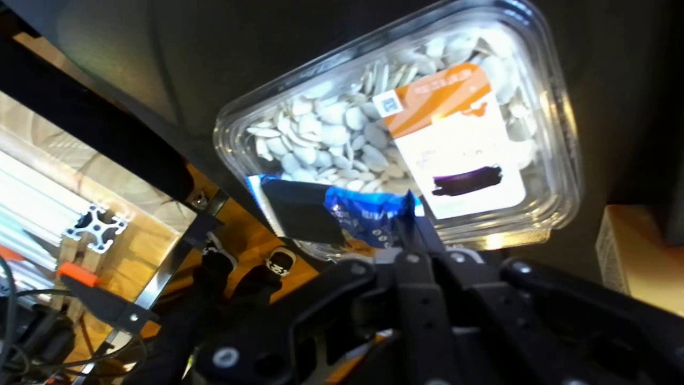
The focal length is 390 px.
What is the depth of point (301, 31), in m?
0.248
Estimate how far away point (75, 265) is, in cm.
38.8
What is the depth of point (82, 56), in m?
0.308
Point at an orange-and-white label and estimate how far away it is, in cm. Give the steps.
Position in the image: (445, 123)
Opposite edges: (407, 165), (505, 127)
Size in the image = √((505 - 407)² + (165 - 127)²) = 105 px
True size ≈ 5.0 cm
Distance = focal length · true size / size in the image = 390 · 5.0 / 105 = 18.6 cm
